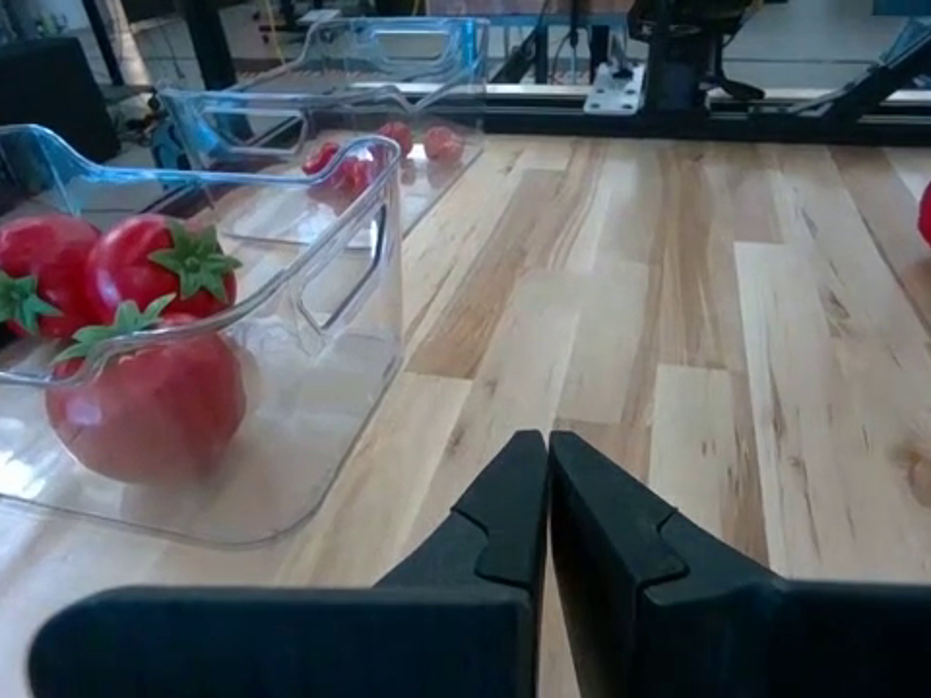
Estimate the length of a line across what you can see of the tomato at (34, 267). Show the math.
Actual size ~ 6.1 cm
Endpoints: (34, 218), (34, 334)
Size in pixels = 334 - 218 = 116 px
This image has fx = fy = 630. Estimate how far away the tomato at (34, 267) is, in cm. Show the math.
Depth = focal length * actual size / size in pixels = 630 * 6.1 / 116 = 33.1 cm
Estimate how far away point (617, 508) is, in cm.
7.5
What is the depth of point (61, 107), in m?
3.02
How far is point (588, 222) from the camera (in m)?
0.45
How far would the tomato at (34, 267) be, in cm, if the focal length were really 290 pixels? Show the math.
Depth = focal length * actual size / size in pixels = 290 * 6.1 / 116 = 15.2 cm
